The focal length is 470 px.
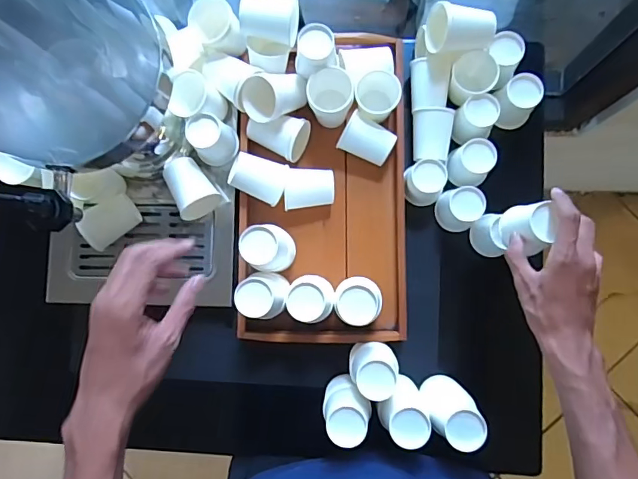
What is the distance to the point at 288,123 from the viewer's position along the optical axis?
2.019 ft

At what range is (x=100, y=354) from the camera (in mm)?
356

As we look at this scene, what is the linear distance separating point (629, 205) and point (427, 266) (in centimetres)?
99.4

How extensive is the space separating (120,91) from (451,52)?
1.295 feet

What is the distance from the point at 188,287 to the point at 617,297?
1332 millimetres

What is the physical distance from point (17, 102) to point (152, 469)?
3.979 feet

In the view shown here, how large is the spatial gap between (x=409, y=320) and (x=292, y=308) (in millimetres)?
192

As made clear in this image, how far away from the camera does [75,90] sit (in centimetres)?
50.4

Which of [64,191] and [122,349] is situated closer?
[122,349]

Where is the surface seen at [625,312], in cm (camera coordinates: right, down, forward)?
(85.8, 20.5, 131.1)

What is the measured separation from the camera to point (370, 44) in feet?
2.12

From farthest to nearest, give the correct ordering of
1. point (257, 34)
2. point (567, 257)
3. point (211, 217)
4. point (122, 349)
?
point (211, 217) → point (257, 34) → point (567, 257) → point (122, 349)

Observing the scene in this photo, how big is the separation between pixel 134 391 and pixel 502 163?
55.5cm

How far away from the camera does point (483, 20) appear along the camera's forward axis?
573mm

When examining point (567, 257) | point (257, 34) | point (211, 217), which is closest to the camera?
point (567, 257)

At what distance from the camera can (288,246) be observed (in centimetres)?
58.6

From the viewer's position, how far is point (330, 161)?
0.66m

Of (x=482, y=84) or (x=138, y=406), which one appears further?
(x=482, y=84)

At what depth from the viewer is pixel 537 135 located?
646 millimetres

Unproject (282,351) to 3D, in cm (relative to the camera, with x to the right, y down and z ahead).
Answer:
(-5.6, 16.9, 70.8)

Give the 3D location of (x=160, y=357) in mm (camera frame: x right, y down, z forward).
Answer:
(-125, 93, 370)

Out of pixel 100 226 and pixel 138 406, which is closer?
pixel 138 406

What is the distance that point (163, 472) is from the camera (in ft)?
4.51
